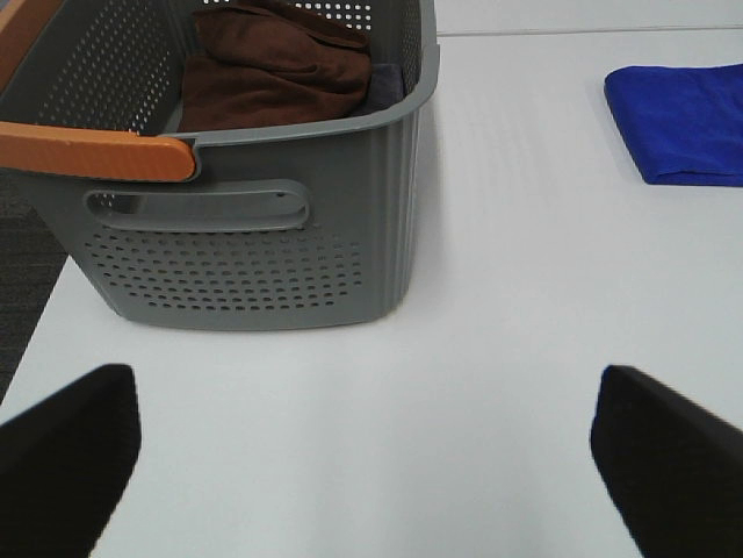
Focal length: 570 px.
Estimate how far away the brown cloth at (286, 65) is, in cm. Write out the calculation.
Physical span ≈ 18.0 cm
Edges: (186, 65), (372, 65)
Span in the image = 372 - 186 = 186 px
Depth = focal length * physical span / span in the image = 570 * 18.0 / 186 = 55.2 cm
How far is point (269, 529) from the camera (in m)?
0.332
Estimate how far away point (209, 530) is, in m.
0.334
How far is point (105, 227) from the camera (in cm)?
31.9
